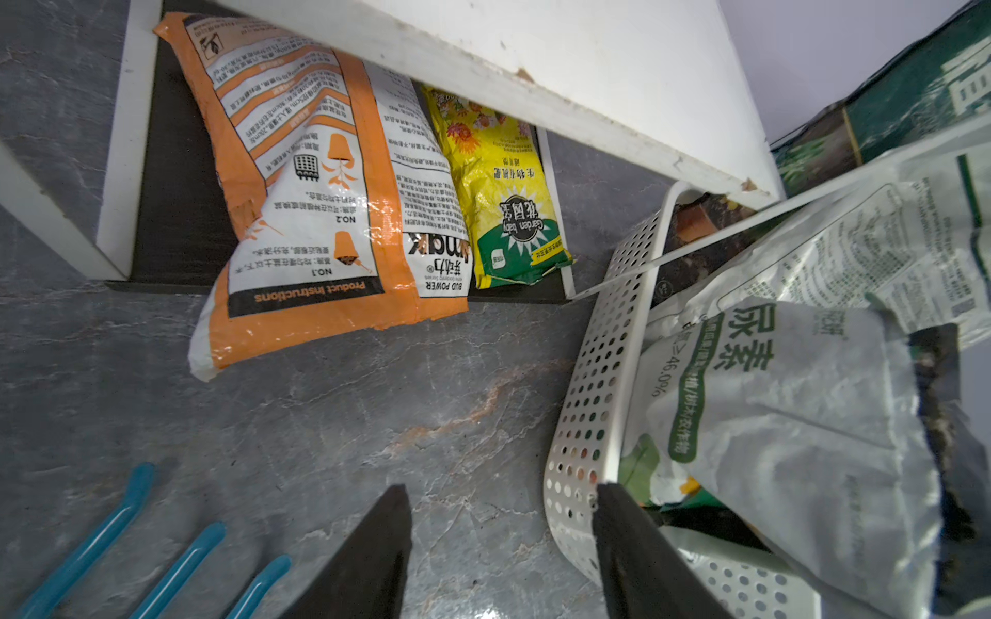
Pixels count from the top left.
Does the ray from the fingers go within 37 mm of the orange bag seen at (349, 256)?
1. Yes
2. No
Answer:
2.
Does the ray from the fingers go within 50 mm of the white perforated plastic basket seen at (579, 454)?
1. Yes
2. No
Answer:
2.
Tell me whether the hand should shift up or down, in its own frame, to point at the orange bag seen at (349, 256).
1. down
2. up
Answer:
2.
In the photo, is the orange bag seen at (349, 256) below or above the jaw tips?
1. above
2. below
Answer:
1.
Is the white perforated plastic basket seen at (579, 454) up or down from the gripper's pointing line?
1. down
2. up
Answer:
1.
